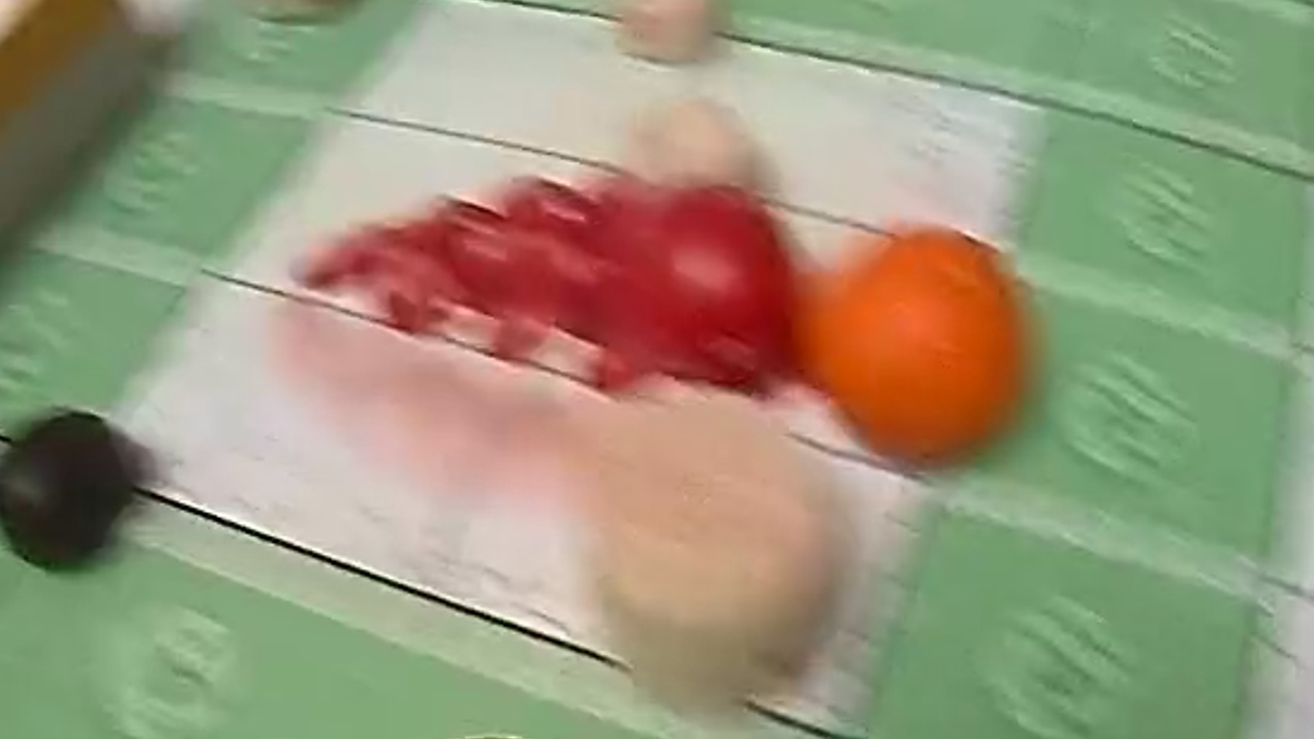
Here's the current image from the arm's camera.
Query: How far does the camera sit from the small orange near (914, 332)?
Result: Approximately 20.5 centimeters.
Query: How wide do my fingers need to spread to hold the small orange near (914, 332)?
Result: Approximately 3.3 centimeters.
